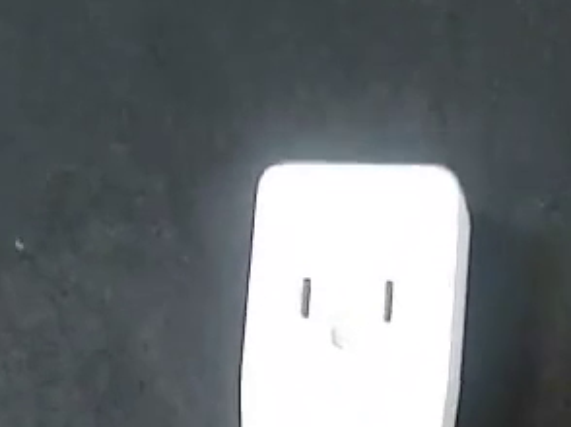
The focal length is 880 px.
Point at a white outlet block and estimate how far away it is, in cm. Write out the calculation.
Position in the image: (356, 286)
Edge pixels: (243, 352), (460, 367)
Span in pixels = √((460 - 243)² + (367 - 352)²) = 218 px
Actual span ≈ 3.4 cm
Distance = focal length · actual span / span in pixels = 880 · 3.4 / 218 = 13.7 cm
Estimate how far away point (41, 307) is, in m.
0.165
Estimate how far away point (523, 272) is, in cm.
15.1
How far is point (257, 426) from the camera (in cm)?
13.3
